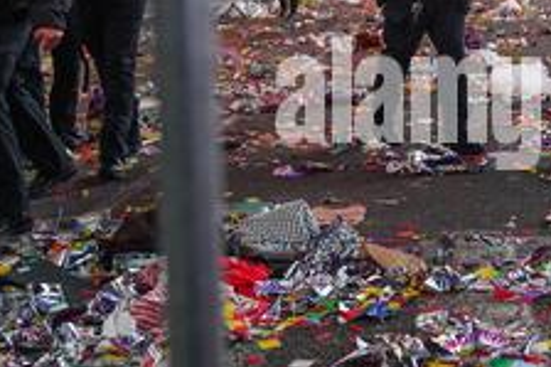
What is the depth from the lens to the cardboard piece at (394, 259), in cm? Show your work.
Edge pixels: (364, 253), (426, 267)
Real size across the view ≈ 26.0 cm
Apparent size = √((426 − 364)² + (267 − 253)²) = 64 px
Focal length ≈ 1110 px
Depth = focal length × real size ÷ apparent size = 1110 × 26.0 ÷ 64 = 450.9 cm
